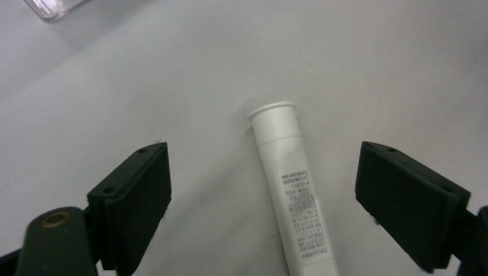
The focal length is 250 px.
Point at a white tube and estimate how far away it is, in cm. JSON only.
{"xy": [311, 261], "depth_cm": 11.1}
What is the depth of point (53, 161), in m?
0.133
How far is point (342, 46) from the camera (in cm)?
17.1
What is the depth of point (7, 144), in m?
0.133
